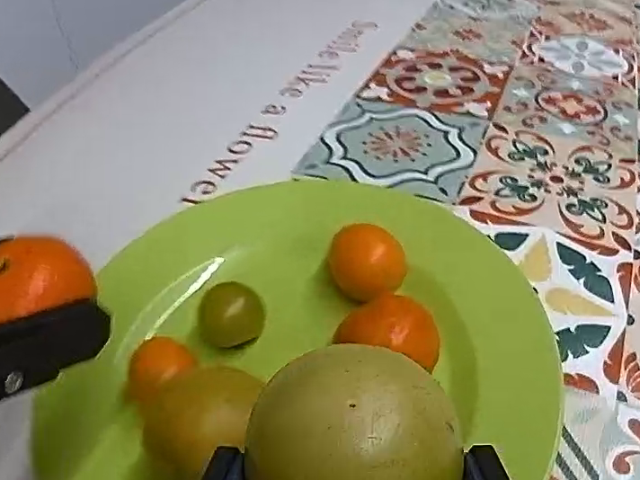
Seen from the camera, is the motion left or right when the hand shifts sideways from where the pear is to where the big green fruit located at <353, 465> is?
right
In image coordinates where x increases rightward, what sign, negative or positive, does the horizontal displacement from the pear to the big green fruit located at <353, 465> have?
positive
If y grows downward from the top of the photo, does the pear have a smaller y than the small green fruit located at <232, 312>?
no
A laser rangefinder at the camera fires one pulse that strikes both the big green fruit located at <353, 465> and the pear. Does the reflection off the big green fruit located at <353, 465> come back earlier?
yes
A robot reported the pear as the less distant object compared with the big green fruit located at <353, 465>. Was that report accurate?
no
